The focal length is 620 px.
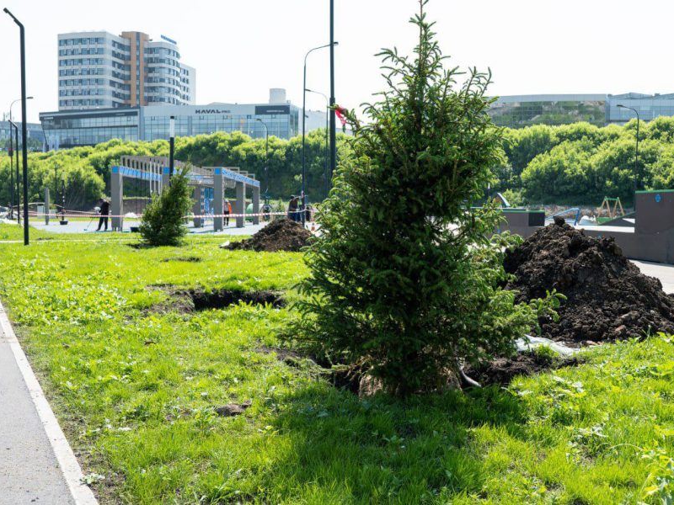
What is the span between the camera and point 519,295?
8.14 m

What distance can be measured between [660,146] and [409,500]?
259 feet

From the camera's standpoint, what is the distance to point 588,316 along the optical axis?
717 centimetres

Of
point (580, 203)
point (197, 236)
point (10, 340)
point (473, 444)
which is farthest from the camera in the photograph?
point (580, 203)

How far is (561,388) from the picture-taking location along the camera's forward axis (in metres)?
5.05

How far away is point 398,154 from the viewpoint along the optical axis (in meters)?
4.90

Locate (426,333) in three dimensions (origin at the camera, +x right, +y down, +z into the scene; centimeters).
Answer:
(71, 65, 493)

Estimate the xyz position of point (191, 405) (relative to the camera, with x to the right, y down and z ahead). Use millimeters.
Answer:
(-1169, 1231, 5023)

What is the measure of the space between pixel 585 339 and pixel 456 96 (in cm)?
342

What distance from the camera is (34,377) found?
20.5ft

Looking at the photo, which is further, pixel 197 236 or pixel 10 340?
pixel 197 236

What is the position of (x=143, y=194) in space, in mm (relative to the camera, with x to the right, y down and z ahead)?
(-22403, -6789, 72443)

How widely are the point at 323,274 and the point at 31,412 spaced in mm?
2683

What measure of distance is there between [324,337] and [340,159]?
152cm

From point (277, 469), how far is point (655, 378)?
11.1 feet

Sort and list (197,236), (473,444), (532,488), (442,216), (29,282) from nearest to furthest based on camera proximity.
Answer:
(532,488) < (473,444) < (442,216) < (29,282) < (197,236)

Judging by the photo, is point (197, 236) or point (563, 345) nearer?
point (563, 345)

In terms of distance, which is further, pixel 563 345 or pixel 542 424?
pixel 563 345

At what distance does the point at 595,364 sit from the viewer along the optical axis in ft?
19.0

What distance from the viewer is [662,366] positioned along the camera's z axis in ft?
17.5

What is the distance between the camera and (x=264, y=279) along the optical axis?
36.9 feet

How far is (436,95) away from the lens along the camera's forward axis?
16.4 ft

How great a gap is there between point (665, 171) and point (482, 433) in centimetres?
7209
